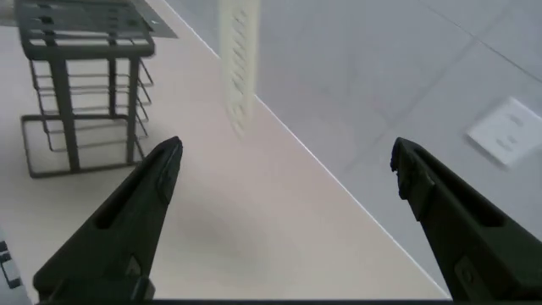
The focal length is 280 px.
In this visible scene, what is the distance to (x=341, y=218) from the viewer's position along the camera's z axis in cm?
56.0

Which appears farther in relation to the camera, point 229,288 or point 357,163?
point 357,163

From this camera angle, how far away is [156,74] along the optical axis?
61.2cm

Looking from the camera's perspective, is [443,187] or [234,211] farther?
[234,211]

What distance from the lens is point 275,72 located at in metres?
0.739

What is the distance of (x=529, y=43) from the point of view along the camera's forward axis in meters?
0.400

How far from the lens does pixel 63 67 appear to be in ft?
0.931

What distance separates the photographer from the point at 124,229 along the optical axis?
72mm

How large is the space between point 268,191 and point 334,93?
28.3 centimetres

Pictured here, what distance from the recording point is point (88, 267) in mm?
62

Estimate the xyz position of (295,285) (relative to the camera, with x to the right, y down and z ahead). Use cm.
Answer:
(4.2, 20.4, 42.4)

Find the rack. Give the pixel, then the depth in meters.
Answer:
[80,85], 0.506 meters

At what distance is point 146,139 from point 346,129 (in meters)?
0.428

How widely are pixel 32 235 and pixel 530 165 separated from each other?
718mm

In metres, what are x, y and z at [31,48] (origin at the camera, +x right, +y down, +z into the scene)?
(-0.227, -0.101, 0.261)

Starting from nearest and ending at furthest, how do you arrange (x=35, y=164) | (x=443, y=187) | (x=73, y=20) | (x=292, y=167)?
(x=443, y=187), (x=73, y=20), (x=35, y=164), (x=292, y=167)

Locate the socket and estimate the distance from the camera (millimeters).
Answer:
[506, 130], 444 millimeters

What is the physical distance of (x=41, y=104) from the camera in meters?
0.404

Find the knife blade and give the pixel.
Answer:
(235, 76)

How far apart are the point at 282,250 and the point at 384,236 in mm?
253
